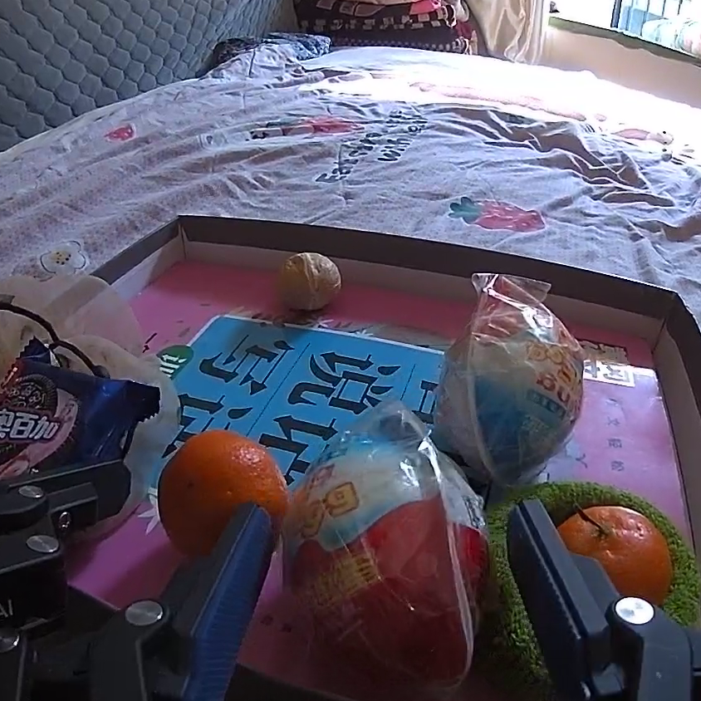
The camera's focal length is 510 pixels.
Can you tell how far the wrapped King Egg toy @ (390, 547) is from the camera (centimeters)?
About 10cm.
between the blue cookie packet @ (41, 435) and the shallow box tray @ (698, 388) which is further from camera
The more distant is the shallow box tray.
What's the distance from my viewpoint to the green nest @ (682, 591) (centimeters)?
It's 12cm away.
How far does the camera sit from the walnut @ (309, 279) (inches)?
The walnut @ (309, 279) sits about 10in away.
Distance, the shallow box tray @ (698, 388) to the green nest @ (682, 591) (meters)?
Roughly 0.11m.
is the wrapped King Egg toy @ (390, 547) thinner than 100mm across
yes
